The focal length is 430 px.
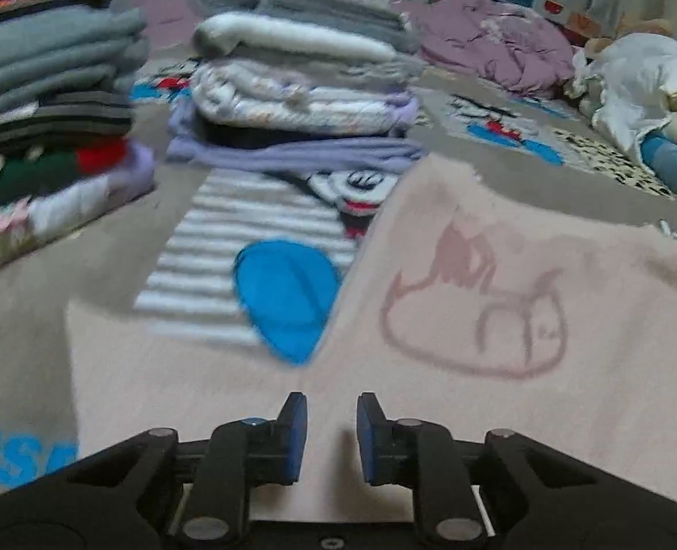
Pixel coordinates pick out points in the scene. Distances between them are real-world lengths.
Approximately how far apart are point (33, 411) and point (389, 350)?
0.196 m

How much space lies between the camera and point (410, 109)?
0.452 metres

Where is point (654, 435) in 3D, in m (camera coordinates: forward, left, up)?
(0.204, -0.202, -0.097)

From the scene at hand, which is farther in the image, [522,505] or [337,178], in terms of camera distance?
[337,178]

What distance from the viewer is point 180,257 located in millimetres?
284

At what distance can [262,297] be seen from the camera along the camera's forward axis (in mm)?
264

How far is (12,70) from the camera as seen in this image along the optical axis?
20.1 centimetres

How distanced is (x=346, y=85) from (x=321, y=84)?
0.086 ft

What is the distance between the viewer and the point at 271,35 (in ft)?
1.146

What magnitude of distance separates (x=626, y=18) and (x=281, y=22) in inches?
73.34

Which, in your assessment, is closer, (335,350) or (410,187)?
(335,350)

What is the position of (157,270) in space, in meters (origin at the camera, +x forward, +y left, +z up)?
(0.268, 0.120, 0.004)

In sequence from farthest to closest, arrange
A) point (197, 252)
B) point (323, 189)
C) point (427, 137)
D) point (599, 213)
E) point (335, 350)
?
point (427, 137) > point (599, 213) > point (323, 189) > point (197, 252) > point (335, 350)

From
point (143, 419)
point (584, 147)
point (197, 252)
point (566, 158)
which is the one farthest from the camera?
point (584, 147)

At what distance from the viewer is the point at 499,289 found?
290 mm

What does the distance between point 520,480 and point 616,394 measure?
21.7cm

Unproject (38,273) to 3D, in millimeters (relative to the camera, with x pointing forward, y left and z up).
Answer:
(245, 207, 5)

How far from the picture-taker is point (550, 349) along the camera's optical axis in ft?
0.814

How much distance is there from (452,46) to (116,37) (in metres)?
1.242

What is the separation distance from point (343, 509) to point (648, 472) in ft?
0.604

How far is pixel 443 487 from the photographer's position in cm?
7.0

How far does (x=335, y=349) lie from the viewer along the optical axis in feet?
0.749

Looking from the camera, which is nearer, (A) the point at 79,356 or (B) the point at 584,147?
(A) the point at 79,356
